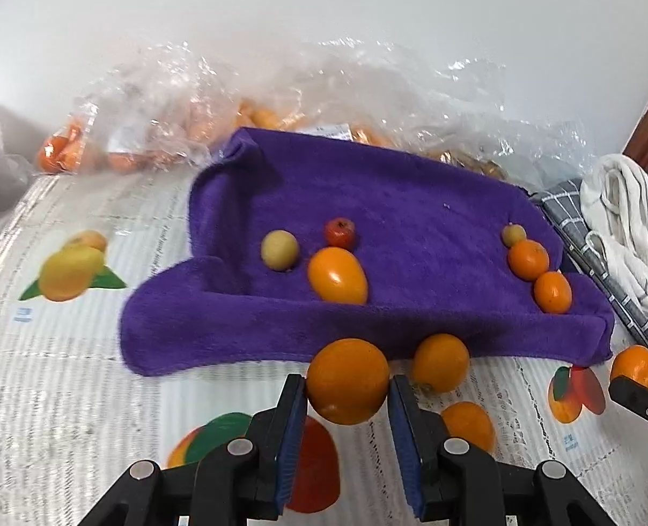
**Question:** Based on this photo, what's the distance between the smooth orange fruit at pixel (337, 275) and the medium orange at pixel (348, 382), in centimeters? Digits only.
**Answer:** 8.7

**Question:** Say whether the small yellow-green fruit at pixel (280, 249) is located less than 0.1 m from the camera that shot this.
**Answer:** No.

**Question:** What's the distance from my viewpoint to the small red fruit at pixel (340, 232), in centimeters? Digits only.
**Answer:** 22.7

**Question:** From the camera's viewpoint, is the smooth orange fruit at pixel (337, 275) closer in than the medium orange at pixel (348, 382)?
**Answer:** No.

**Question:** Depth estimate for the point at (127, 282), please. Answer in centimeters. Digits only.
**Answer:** 18.6

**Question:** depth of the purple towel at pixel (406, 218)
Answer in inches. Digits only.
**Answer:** 11.4

